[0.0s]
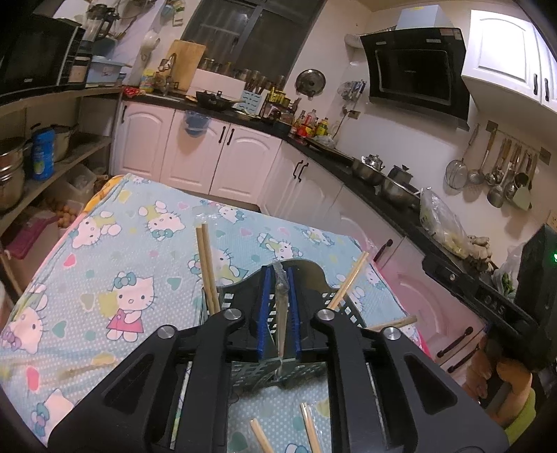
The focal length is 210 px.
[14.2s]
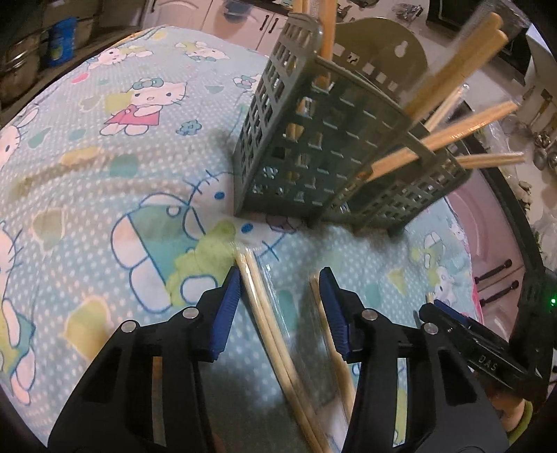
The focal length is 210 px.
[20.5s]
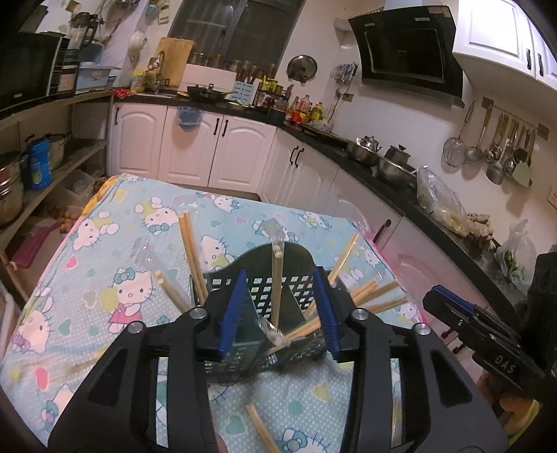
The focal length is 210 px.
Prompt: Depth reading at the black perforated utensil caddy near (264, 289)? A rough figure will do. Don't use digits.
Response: Twenty-four centimetres.

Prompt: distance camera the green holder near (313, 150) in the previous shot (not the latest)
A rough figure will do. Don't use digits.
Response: Ten centimetres.

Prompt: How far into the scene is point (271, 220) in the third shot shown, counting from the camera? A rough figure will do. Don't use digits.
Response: Fifty centimetres.

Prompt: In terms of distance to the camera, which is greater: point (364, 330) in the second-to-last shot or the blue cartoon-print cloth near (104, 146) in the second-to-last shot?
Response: The blue cartoon-print cloth near (104, 146) in the second-to-last shot.

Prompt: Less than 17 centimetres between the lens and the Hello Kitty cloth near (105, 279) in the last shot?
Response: No.

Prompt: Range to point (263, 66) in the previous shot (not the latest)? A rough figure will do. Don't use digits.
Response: Thirty-three centimetres.

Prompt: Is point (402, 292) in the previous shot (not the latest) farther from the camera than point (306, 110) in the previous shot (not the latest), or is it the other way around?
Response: Point (402, 292) in the previous shot (not the latest).

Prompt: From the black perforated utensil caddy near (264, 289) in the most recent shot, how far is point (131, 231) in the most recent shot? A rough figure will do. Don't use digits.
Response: Thirty centimetres.

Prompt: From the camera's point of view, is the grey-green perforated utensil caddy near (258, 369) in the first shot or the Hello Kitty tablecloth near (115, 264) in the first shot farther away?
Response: The Hello Kitty tablecloth.

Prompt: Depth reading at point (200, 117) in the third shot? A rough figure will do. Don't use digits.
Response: One hundred twenty-four centimetres.

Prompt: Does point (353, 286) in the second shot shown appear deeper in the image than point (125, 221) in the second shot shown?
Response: Yes.

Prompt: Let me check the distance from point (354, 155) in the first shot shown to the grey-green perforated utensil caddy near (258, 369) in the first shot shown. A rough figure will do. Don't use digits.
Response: One hundred seventy-one centimetres.

